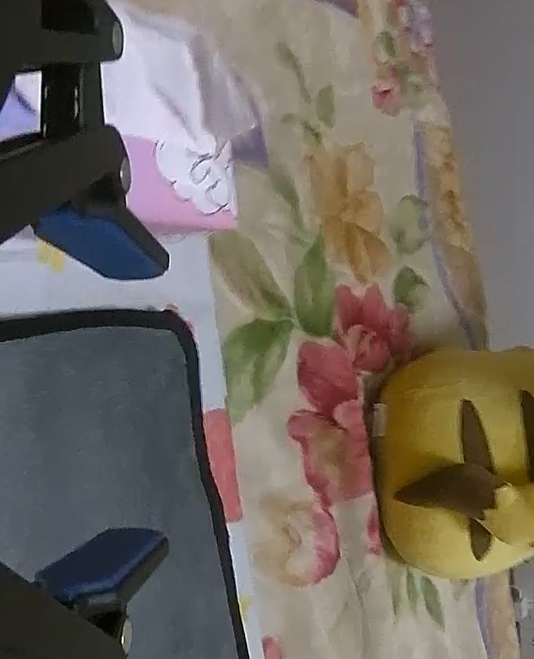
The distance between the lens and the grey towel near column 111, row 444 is 32.2 cm.
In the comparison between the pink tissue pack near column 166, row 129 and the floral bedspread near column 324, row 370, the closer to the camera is the pink tissue pack.
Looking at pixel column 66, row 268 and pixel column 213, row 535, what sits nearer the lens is pixel column 66, row 268.
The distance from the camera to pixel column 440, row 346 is 70.6 cm.
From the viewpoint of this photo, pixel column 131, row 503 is 32.7 cm away.
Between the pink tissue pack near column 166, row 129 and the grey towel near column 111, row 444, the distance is 16.8 cm.
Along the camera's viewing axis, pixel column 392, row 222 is 68.1 cm out.
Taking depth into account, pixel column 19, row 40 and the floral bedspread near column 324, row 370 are 48.2 cm apart.
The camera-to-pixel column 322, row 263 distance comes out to 55.1 cm.
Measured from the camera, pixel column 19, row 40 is 6.8 cm away.
